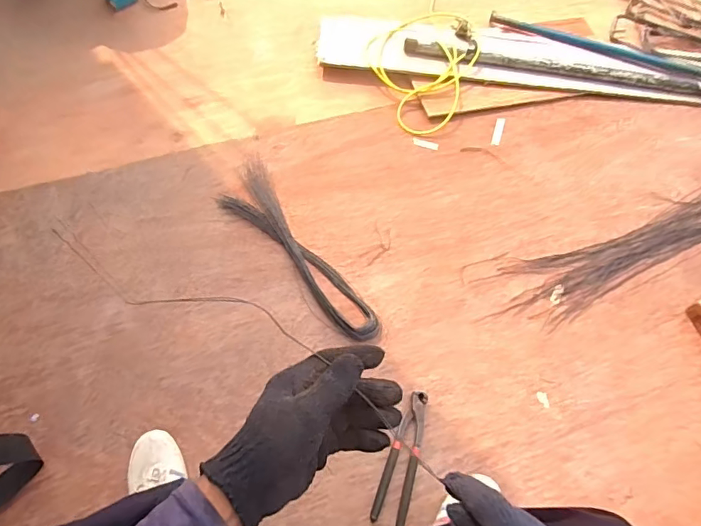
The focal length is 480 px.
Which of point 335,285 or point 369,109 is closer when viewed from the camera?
point 335,285

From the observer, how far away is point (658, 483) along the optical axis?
0.88 m

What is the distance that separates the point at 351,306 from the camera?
0.95 m

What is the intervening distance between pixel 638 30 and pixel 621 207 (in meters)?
0.66

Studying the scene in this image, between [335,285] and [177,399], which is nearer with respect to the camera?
[177,399]

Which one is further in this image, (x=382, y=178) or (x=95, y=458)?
(x=382, y=178)

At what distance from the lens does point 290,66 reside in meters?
1.27

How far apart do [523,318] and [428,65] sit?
2.210 feet

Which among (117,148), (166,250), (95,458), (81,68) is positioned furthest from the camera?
(81,68)

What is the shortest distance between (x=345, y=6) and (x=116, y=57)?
662 millimetres

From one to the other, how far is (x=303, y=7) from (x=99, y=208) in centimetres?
84.4

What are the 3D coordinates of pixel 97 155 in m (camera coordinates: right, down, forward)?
(-0.580, -0.247, 1.053)

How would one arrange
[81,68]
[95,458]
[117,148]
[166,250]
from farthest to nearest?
[81,68] > [117,148] > [166,250] > [95,458]

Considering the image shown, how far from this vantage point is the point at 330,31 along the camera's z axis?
4.280 ft

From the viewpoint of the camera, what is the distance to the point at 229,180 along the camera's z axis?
41.47 inches

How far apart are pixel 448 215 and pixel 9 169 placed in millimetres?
982

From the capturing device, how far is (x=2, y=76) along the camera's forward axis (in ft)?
3.70

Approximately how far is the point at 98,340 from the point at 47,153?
0.49 metres

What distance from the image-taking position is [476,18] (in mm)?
1406

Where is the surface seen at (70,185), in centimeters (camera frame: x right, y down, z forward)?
(-62.4, -17.2, 101.4)

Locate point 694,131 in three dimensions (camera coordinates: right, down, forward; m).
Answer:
(0.852, -0.330, 1.327)

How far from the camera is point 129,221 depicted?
97.8 cm

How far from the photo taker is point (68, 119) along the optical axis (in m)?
1.10
